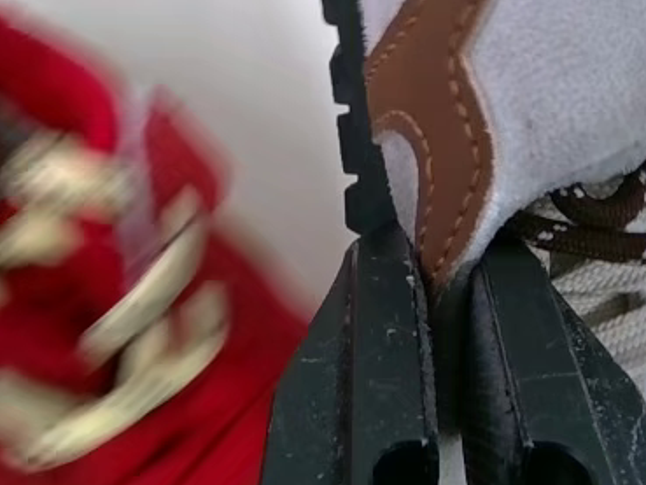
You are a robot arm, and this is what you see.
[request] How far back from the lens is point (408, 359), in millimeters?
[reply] 66 millimeters
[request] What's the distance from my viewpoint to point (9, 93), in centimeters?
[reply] 13.0 centimeters
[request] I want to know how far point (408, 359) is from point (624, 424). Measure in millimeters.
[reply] 20 millimeters
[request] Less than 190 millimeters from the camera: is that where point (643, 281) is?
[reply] yes
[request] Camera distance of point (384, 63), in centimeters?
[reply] 8.5 centimeters
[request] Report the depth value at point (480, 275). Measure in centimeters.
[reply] 7.5 centimeters
